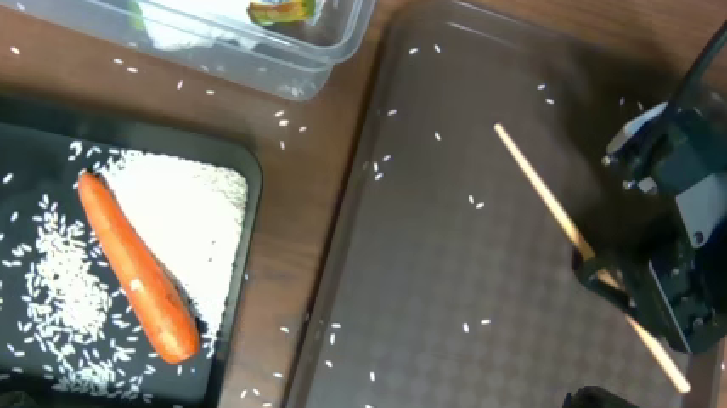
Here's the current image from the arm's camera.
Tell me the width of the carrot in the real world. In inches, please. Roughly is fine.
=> 1 inch
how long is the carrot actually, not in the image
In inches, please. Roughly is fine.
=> 5 inches
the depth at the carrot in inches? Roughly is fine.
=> 14 inches
